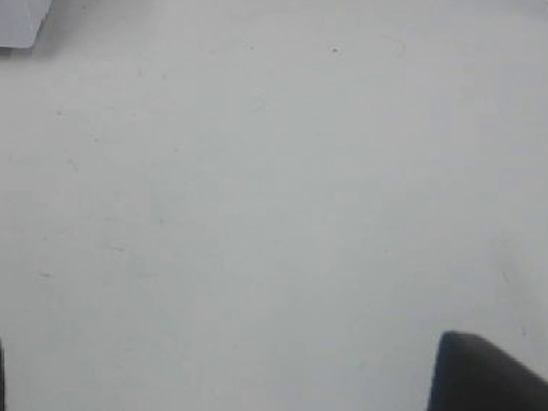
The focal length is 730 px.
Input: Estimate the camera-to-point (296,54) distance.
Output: 53.7 centimeters
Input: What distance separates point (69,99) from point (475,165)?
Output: 27.2 centimeters
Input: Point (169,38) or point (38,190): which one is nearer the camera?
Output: Point (38,190)
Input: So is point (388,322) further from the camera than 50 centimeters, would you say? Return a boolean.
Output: False
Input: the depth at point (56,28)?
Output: 53.8 centimeters
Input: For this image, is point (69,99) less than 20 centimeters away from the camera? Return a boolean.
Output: False
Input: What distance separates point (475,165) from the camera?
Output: 47.7 centimeters
